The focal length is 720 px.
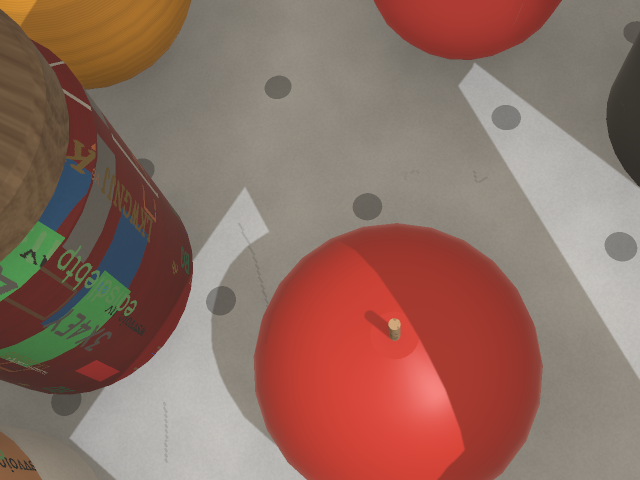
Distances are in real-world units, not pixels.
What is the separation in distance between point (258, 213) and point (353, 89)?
0.058 metres

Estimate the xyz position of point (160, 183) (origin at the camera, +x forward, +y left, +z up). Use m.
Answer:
(0.256, 0.057, 0.020)

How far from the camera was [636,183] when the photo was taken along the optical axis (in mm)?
238

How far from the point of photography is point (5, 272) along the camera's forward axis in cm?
14.9

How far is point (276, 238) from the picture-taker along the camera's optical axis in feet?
0.802

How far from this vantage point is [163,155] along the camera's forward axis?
260 mm

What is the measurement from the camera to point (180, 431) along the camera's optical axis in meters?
0.225

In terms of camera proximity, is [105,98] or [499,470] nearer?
[499,470]

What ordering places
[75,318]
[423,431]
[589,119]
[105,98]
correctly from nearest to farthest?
1. [423,431]
2. [75,318]
3. [589,119]
4. [105,98]

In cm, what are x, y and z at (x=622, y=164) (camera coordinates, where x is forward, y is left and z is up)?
(24.0, -10.1, 2.5)

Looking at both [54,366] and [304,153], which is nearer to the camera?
[54,366]

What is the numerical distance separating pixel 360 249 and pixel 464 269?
0.082 feet

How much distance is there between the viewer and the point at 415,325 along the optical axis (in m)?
0.159

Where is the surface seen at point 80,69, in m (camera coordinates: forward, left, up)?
(0.233, 0.078, 0.055)

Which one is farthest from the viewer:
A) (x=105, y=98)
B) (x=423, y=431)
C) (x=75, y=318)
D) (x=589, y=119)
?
(x=105, y=98)

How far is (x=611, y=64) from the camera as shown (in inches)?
10.03

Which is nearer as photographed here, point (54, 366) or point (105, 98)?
point (54, 366)

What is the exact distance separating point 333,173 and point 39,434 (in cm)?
12.7

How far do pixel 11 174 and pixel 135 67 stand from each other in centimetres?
11.7

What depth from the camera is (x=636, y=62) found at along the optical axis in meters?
0.216

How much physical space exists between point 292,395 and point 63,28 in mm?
134

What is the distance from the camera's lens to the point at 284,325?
0.563 feet

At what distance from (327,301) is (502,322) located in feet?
0.133
